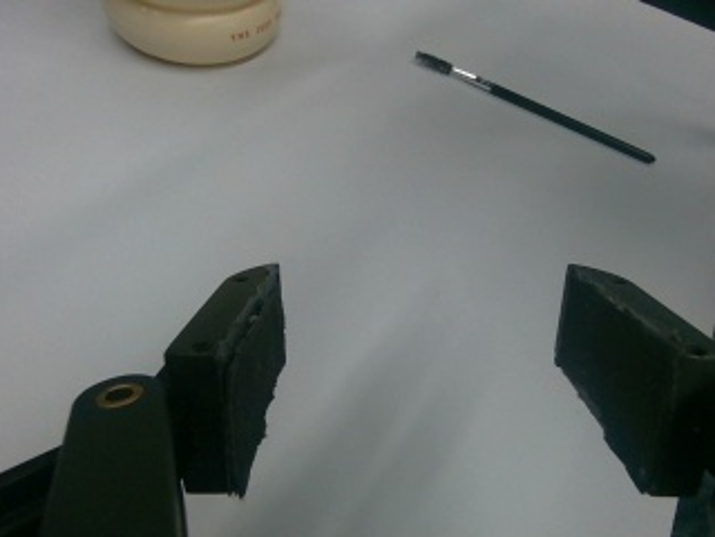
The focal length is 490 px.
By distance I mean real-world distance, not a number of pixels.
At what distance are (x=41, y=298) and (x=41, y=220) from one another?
41mm

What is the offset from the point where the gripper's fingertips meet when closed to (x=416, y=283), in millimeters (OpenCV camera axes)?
(12, -1, 108)

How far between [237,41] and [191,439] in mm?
265

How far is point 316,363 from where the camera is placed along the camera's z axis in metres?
0.192

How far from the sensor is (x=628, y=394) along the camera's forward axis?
75 millimetres

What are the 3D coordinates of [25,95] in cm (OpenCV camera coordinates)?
(-17.2, -9.0, 25.9)

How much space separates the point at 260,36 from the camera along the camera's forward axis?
293 mm

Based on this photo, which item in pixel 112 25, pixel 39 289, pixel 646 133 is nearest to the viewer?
pixel 39 289

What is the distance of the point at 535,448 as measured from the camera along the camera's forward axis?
0.183m

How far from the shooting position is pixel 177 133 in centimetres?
25.8

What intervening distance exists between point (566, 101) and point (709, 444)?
1.020 ft

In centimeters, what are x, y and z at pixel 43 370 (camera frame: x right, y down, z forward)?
(-11.2, 3.6, 17.7)

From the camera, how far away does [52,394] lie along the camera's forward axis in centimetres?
17.3

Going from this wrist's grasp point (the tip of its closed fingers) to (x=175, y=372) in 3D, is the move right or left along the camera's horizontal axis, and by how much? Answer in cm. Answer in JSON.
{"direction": "left", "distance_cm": 4.1}

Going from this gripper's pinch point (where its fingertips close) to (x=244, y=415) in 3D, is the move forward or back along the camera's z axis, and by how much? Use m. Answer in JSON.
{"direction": "back", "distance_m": 0.035}

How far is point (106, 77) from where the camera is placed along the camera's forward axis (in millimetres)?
276

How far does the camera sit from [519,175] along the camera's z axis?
0.275 meters

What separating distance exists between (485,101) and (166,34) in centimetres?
19.5

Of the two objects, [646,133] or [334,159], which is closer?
[334,159]

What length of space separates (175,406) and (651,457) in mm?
71

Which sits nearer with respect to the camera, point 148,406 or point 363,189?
point 148,406

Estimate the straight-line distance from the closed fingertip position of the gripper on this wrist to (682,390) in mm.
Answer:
57

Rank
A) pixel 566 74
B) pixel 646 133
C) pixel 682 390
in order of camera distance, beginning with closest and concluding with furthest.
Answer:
pixel 682 390 → pixel 646 133 → pixel 566 74

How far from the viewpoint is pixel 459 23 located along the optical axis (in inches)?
14.54

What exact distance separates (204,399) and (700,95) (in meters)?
0.435

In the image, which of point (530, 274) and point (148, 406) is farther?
point (530, 274)

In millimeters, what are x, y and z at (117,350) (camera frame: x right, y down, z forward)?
(-90, 31, 185)
